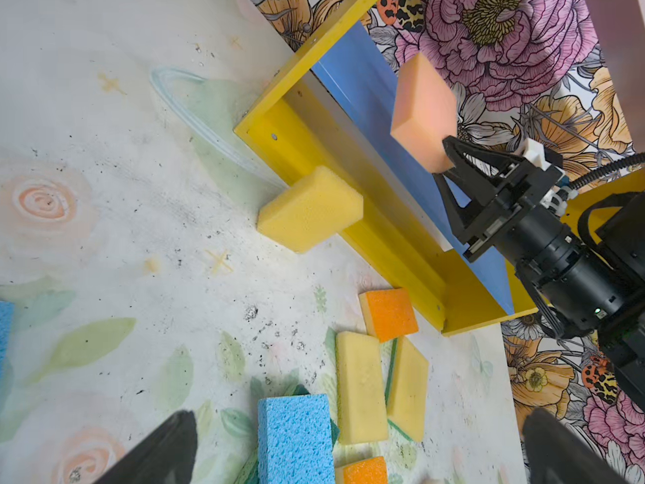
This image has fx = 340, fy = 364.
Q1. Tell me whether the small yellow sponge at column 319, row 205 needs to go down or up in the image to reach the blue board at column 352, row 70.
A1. up

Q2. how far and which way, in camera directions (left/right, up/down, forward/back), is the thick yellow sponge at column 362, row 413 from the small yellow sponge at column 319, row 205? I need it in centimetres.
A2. 4.5 centimetres to the right / 22.6 centimetres down / 4.3 centimetres forward

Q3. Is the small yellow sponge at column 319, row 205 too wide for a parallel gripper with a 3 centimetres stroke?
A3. yes

